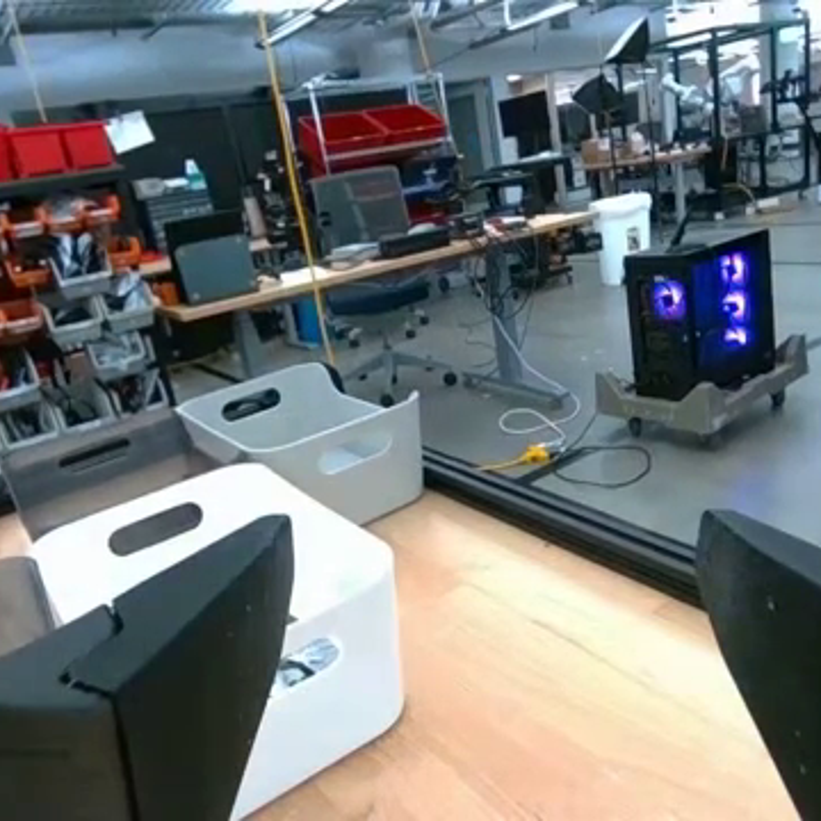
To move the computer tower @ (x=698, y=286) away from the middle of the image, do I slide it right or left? right
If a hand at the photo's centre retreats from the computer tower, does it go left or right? left
